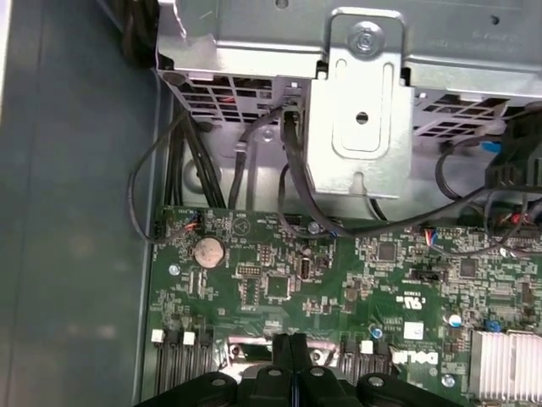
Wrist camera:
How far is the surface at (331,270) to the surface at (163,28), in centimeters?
17.6cm
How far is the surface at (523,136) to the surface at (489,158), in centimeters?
8.5cm
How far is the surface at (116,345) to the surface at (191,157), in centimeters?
13.5cm
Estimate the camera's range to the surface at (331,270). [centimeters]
23.4cm
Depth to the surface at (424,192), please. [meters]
0.249m
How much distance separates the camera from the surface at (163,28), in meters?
0.155m
